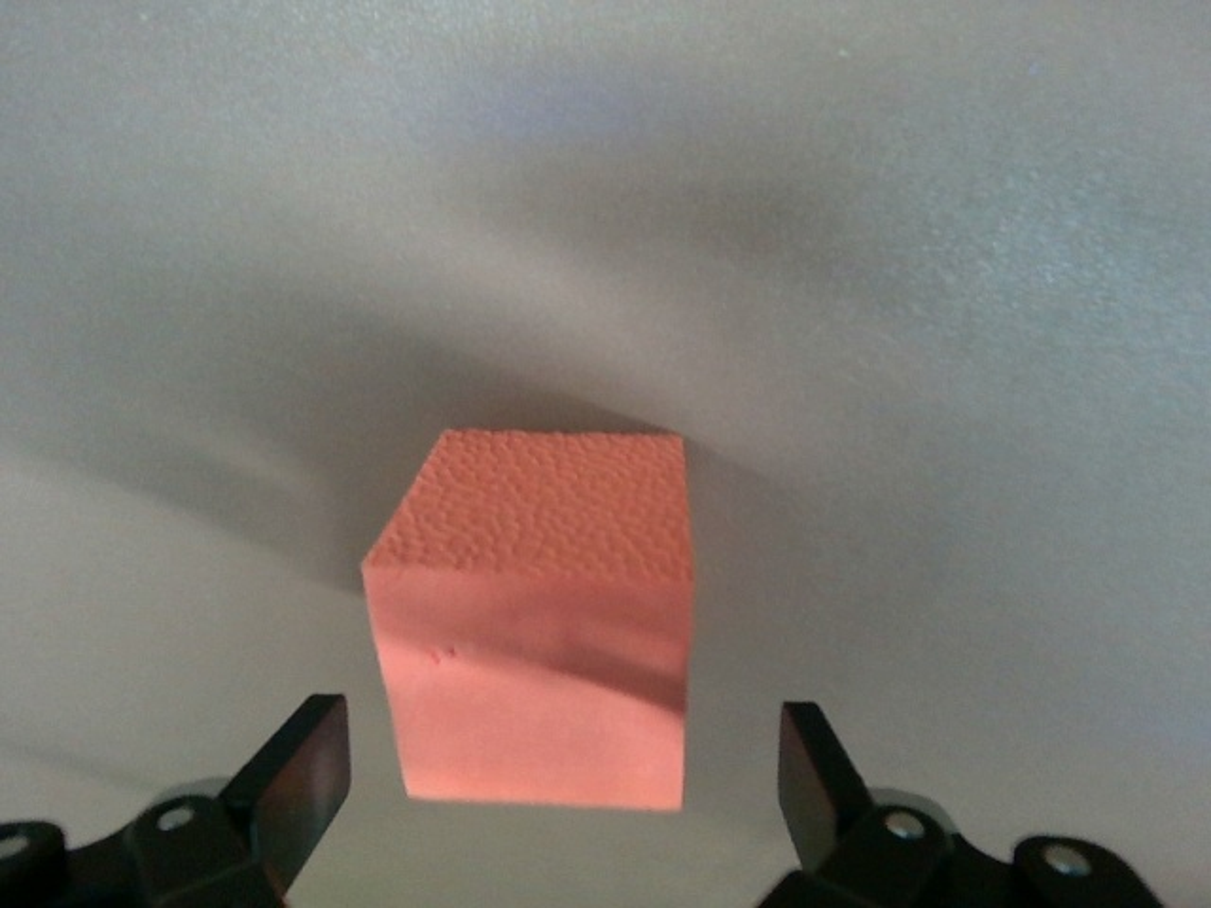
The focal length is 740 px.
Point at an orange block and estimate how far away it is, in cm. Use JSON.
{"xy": [526, 572], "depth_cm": 13.1}
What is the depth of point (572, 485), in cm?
16.0
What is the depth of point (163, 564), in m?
0.204
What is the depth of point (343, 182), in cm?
15.5
